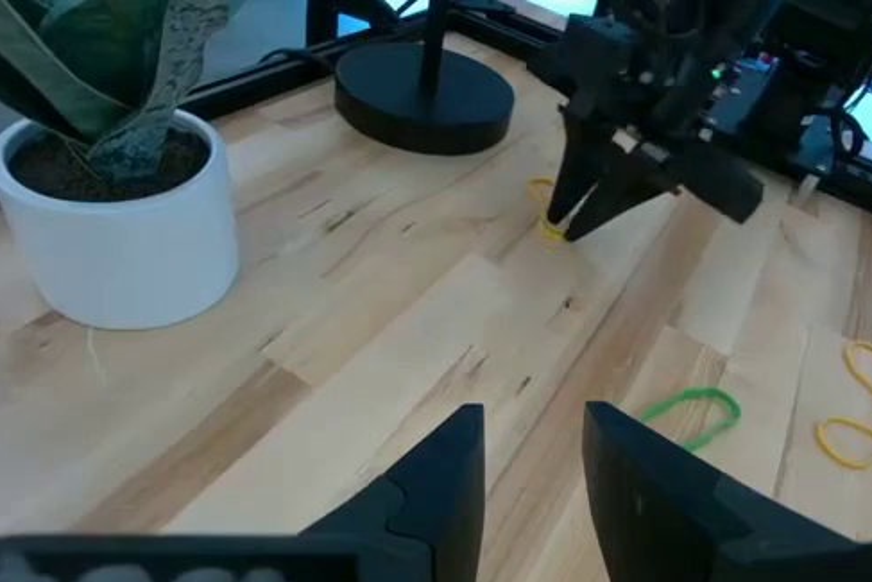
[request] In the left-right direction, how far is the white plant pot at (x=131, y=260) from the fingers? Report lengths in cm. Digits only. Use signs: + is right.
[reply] -17.2
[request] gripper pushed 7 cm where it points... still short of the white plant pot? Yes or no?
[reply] yes
